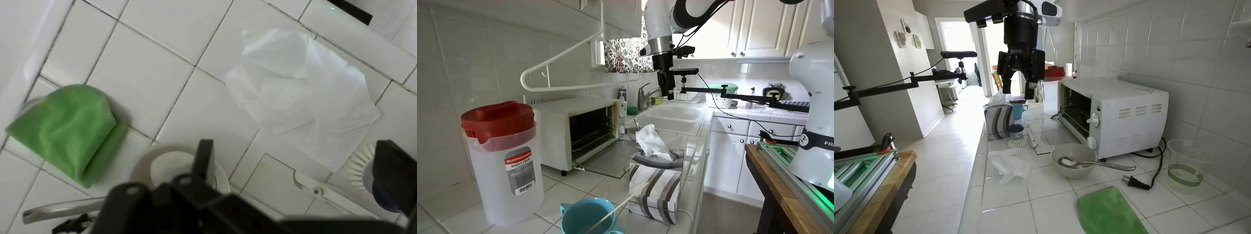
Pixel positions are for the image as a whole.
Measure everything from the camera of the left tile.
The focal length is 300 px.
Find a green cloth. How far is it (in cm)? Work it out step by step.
Location: (70, 128)
Edge pixels: (39, 101), (114, 154)
Size in pixels = √((114 - 39)² + (154 - 101)²) = 92 px
Actual size ≈ 11.5 cm
Depth = focal length × actual size / size in pixels = 300 × 11.5 / 92 = 37.5 cm
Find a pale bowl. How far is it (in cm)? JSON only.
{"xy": [223, 177], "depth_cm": 39.8}
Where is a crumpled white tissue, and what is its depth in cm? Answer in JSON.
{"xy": [302, 92], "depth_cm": 33.7}
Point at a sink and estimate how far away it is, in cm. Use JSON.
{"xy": [25, 51], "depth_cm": 38.1}
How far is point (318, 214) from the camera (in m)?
0.411
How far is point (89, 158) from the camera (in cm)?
36.5
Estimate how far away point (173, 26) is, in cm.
37.5
